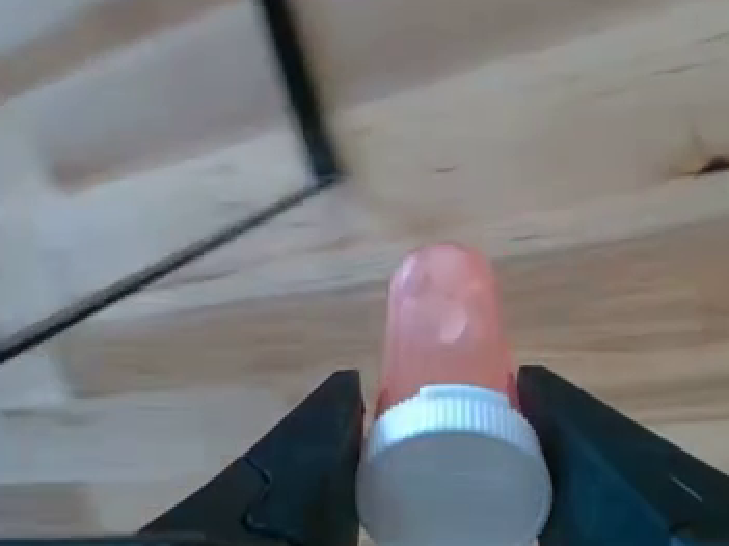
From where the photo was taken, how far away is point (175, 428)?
304 mm

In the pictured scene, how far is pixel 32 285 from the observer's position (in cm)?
31.1

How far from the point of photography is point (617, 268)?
0.207m

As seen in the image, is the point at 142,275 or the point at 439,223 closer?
the point at 439,223

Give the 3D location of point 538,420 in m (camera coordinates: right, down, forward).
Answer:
(0.024, 0.020, 0.090)

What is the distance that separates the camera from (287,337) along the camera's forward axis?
26.4 centimetres

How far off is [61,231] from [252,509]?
0.263 metres

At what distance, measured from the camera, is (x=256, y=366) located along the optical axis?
0.274 metres

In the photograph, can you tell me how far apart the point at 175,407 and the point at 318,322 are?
0.089m

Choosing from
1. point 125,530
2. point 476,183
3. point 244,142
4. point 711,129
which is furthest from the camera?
point 125,530

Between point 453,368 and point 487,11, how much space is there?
0.137m

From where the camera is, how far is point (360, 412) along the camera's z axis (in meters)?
0.089

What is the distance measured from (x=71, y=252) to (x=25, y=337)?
2.40 inches

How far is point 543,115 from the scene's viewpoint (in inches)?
7.93

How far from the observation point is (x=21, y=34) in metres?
0.267

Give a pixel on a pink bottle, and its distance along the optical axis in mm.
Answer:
[443,324], 111 mm

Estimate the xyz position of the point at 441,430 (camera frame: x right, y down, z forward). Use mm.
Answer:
(10, 20, 84)

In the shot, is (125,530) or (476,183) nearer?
(476,183)
